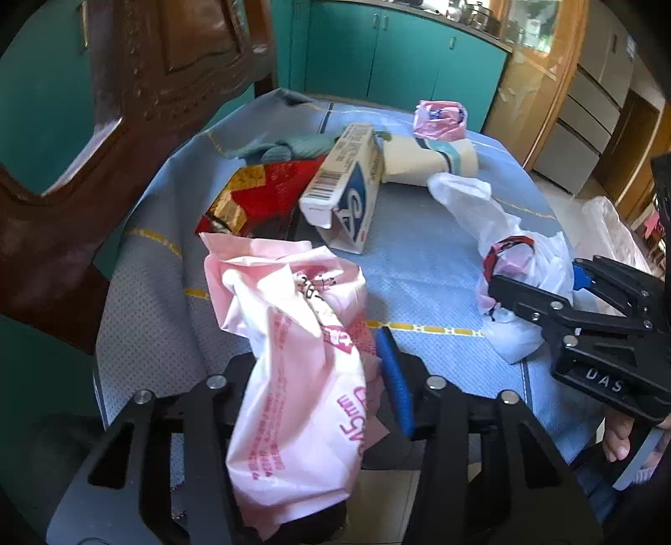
As seen in the photo, which lies farther from the camera: the toothpaste box seen at (344, 185) or the small knotted pink bag seen at (440, 120)?
Options: the toothpaste box | the small knotted pink bag
the small knotted pink bag

please estimate depth for the green cloth seen at (294, 147)
Options: 89 mm | 785 mm | 379 mm | 184 mm
184 mm

Is the pink plastic bag seen at (294, 398) nearer the camera than the spot at pixel (368, 313) is?
Options: No | Yes
Yes

Give me the depth of the wooden chair seen at (147, 105).
Options: 195 mm | 96 mm
96 mm

What's the depth of the blue-clothed table seen at (424, 268) in this frame?
Options: 87 mm | 45 mm | 167 mm
167 mm

Quick one: the spot at pixel (411, 118) or the paper cup seen at (428, 162), which is farther out from the camera?
Options: the spot at pixel (411, 118) | the paper cup seen at (428, 162)
the spot at pixel (411, 118)

What distance separates the spot at pixel (264, 365) from the camera?
Options: 155 mm | 71 mm | 339 mm
71 mm

